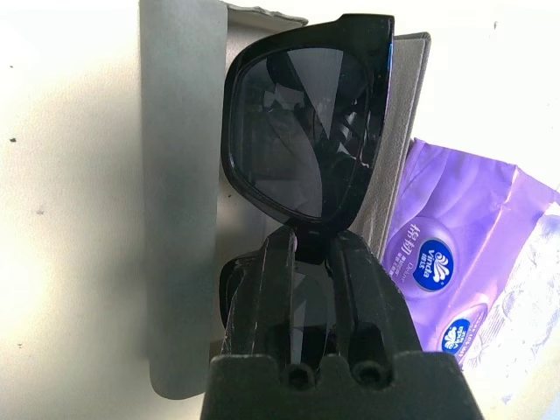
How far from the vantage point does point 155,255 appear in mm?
133

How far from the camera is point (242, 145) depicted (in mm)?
126

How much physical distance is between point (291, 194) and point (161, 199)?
0.154 ft

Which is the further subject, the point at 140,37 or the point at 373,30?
the point at 140,37

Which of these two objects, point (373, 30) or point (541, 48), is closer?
point (373, 30)

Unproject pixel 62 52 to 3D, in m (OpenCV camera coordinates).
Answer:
(-0.068, -0.050, 0.109)

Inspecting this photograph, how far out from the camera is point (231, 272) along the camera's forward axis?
0.141 m

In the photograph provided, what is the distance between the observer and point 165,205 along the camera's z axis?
0.408 feet

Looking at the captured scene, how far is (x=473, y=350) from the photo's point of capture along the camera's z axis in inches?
8.08

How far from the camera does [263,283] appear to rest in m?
0.092

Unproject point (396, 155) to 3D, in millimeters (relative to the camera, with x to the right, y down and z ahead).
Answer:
(45, -20, 127)

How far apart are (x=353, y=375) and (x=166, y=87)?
0.319ft

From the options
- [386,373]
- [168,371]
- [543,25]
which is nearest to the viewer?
[386,373]

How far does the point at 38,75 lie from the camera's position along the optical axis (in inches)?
4.25

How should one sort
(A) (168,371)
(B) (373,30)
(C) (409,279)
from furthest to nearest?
(C) (409,279) → (A) (168,371) → (B) (373,30)

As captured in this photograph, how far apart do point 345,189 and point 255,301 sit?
47mm

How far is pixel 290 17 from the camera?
0.471 ft

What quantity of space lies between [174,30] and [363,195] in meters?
0.076

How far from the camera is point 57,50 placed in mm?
108

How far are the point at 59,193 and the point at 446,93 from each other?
0.720ft

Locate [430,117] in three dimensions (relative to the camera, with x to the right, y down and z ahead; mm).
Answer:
(98, -58, 217)

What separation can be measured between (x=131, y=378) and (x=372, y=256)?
0.452 feet

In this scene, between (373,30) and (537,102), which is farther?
(537,102)
